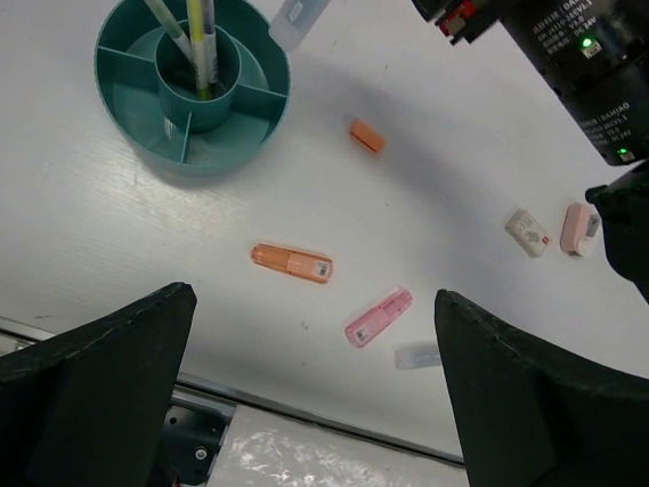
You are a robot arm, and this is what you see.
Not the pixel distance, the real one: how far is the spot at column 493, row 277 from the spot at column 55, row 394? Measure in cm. 53.0
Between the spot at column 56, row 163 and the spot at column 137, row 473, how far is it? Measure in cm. 37.8
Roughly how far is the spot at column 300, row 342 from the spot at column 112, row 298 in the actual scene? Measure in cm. 18.9
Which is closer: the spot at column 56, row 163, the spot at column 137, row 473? spot at column 137, row 473
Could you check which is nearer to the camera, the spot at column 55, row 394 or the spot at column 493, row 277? spot at column 55, row 394
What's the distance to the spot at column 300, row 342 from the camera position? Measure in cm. 47.3
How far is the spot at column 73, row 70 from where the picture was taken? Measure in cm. 41.0
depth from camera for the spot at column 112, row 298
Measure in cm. 41.9
